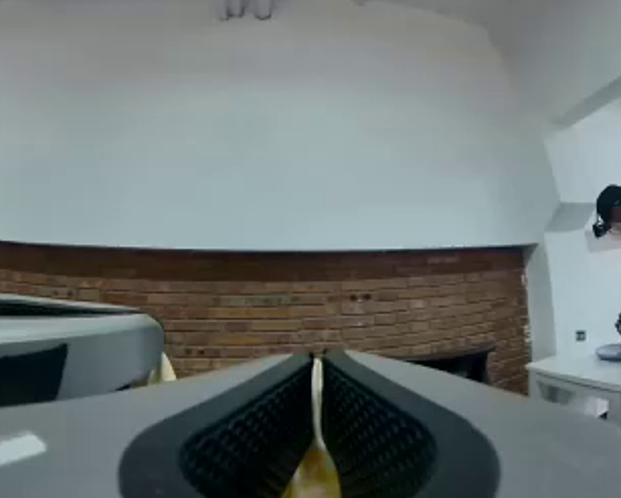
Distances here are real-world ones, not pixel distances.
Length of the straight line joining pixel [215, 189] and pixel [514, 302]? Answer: About 6.0 feet
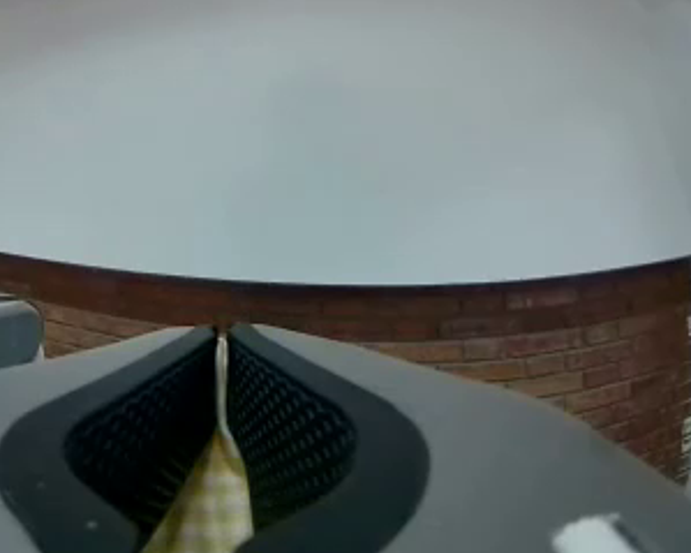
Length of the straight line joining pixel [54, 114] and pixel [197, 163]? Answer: About 2.1 feet
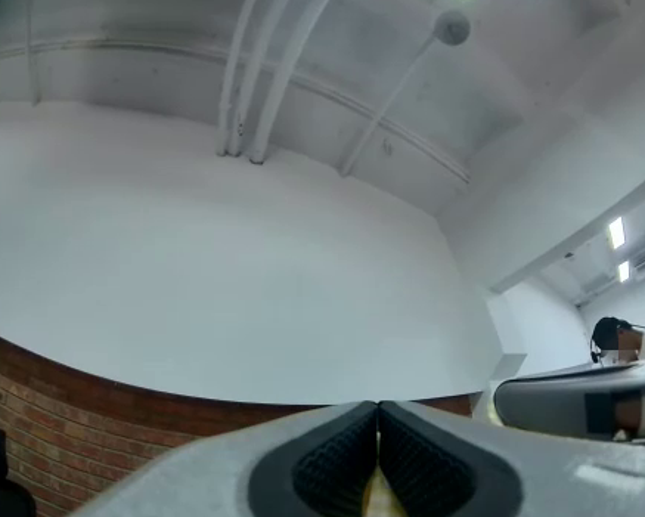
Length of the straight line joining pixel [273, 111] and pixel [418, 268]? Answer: About 4.5 feet
